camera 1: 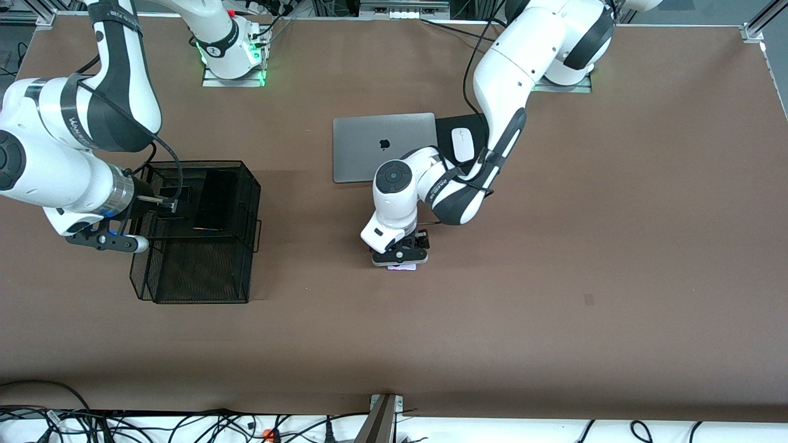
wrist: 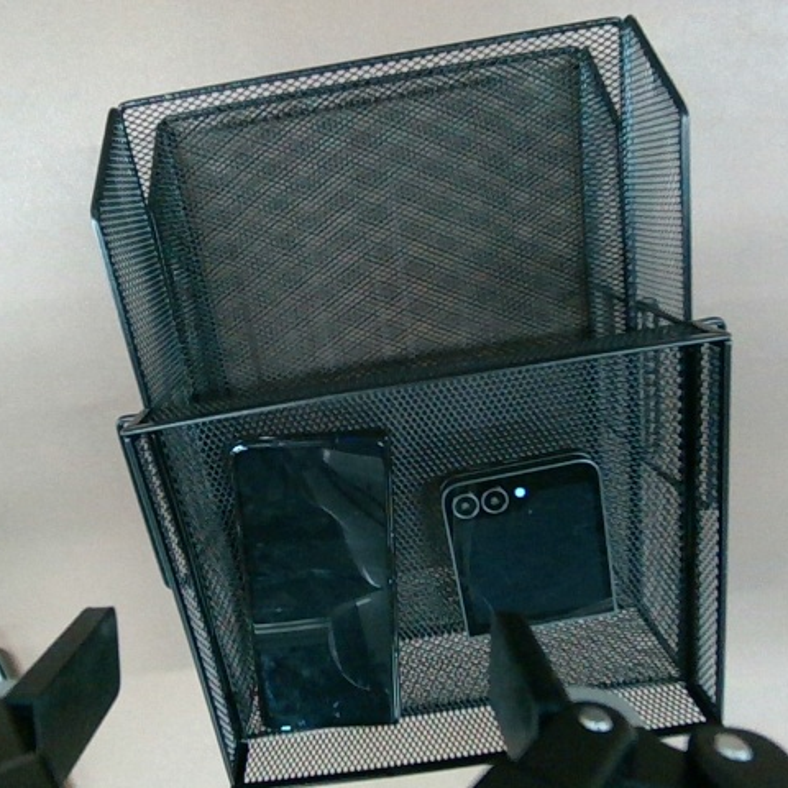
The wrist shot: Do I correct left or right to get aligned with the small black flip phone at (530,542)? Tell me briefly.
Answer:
Right, judging by the image.
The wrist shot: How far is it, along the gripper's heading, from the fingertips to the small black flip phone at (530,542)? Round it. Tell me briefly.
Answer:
Roughly 0.12 m.
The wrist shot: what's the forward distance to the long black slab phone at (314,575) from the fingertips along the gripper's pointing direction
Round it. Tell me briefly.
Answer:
Something like 0.13 m.
